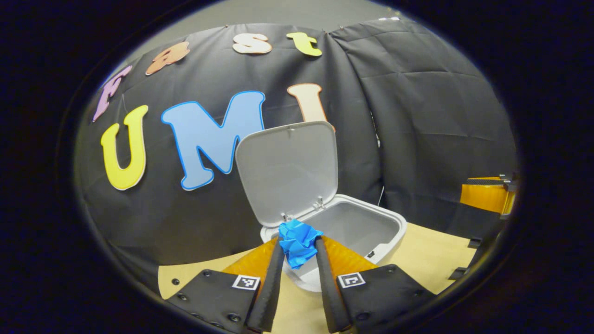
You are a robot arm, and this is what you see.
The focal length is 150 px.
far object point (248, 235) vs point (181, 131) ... point (248, 235)
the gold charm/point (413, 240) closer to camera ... No gold charm visible.
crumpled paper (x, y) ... (298, 242)
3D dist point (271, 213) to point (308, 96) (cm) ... 57
